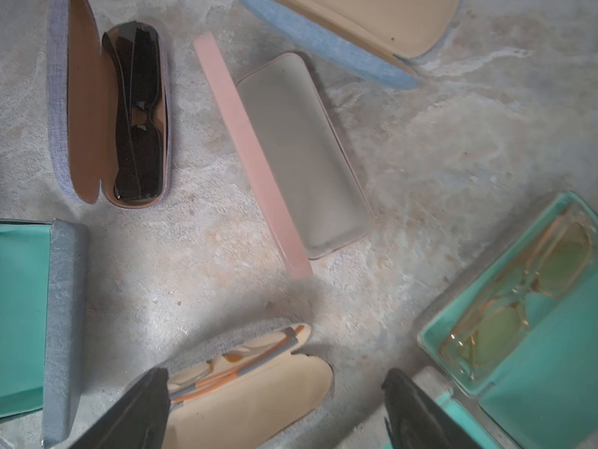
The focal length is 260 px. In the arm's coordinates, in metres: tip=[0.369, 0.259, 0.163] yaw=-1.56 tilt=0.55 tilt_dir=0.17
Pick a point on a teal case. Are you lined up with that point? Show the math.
Teal case: at (580, 364)
Where the gripper would land: (291, 300)
Error right in the image ≈ 0.187 m
Error up in the image ≈ -0.024 m
Image right, in the arm's axes = (cos(yaw), sin(yaw)) = (cos(-1.56), sin(-1.56)) = (0.011, -1.000)
Image up, in the arm's axes = (-sin(yaw), cos(yaw)) = (1.000, 0.011)
Move = error right · image right + error up · image up = 0.187 · (0.011, -1.000) + (-0.024) · (1.000, 0.011) = (-0.022, -0.187) m
Target = tip + move = (0.369, 0.259) + (-0.022, -0.187) = (0.347, 0.072) m
Distance to move = √((-0.022)² + (-0.187)²) = 0.188 m
Lined up (within 0.02 m)? 0.188 ≥ 0.02, so no
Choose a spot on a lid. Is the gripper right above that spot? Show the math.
Lid: at (21, 334)
Where the gripper would land: (291, 300)
Error right in the image ≈ -0.244 m
Error up in the image ≈ -0.030 m
Image right, in the arm's axes = (cos(yaw), sin(yaw)) = (cos(-1.56), sin(-1.56)) = (0.011, -1.000)
Image up, in the arm's axes = (-sin(yaw), cos(yaw)) = (1.000, 0.011)
Move = error right · image right + error up · image up = -0.244 · (0.011, -1.000) + (-0.030) · (1.000, 0.011) = (-0.033, 0.244) m
Target = tip + move = (0.369, 0.259) + (-0.033, 0.244) = (0.336, 0.503) m
Distance to move = √((-0.033)² + 0.244²) = 0.246 m
Lined up (within 0.02 m)? 0.246 ≥ 0.02, so no
